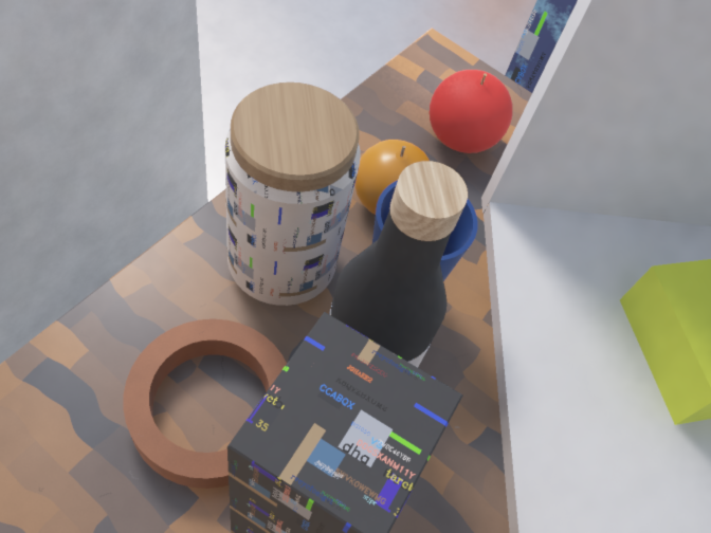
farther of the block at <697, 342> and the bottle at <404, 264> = the block
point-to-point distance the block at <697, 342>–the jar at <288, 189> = 29.1 centimetres
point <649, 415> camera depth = 49.5 centimetres
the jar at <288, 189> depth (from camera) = 40.0 centimetres
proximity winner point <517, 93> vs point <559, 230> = point <559, 230>
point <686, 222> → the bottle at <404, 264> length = 37.2 centimetres
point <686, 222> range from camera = 59.1 centimetres
